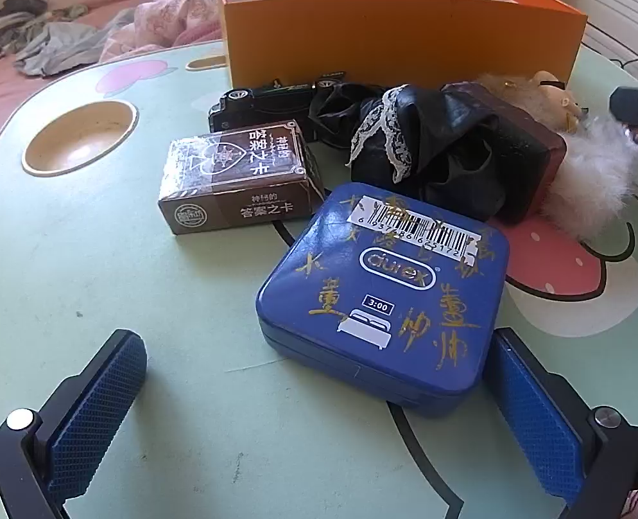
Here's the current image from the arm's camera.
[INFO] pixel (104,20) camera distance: 92.9 centimetres
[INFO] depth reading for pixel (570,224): 13.7 centimetres
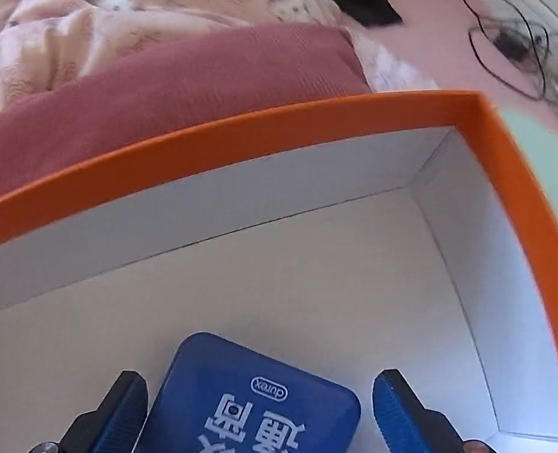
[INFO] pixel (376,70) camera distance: 36.9 centimetres
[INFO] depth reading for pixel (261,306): 13.4 centimetres
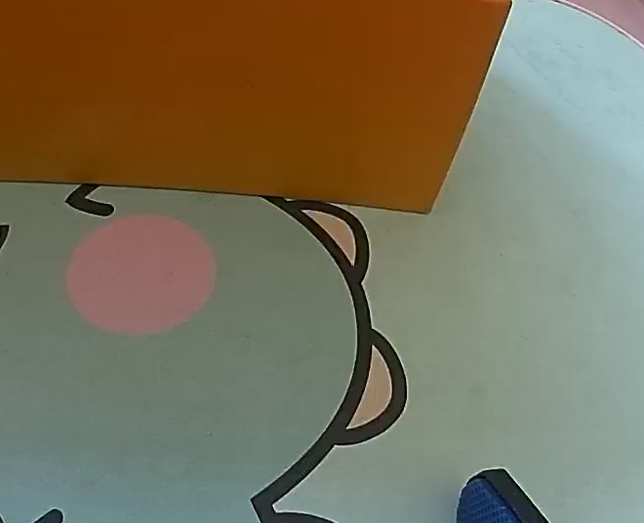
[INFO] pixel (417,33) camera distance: 11.6 centimetres
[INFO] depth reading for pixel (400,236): 15.6 centimetres
